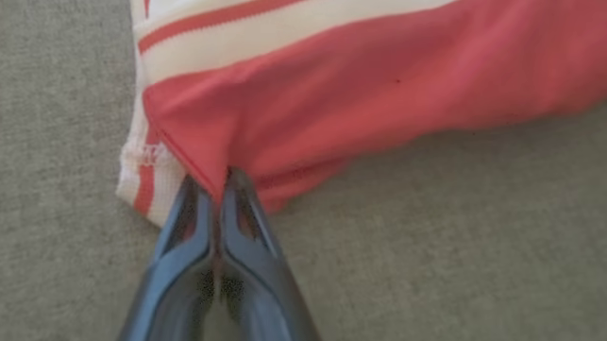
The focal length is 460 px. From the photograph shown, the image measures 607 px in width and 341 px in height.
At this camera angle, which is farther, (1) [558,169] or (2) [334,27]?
(1) [558,169]

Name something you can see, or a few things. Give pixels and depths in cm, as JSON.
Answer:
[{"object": "red fabric", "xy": [462, 55], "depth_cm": 12.0}]

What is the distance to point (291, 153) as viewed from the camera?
4.18 inches

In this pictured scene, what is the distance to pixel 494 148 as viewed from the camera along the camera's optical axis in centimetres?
13.3

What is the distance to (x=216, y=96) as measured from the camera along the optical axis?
0.320 feet

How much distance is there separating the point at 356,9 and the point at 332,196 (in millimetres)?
45

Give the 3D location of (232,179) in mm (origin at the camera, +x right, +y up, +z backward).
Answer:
(-15, -2, -98)

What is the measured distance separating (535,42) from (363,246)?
0.221ft

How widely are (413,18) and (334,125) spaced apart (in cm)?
3.3

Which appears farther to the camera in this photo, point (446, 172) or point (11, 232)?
point (446, 172)

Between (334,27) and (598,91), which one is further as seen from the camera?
(598,91)

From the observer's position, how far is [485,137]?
5.28 inches

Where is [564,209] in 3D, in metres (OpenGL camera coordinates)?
(0.066, -0.010, -0.133)

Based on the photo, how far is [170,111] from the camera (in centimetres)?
9.5

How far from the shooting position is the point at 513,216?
12.8 centimetres

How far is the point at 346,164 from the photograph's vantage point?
0.386ft

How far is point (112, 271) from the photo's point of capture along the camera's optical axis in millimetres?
94

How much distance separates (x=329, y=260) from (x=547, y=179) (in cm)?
6.6
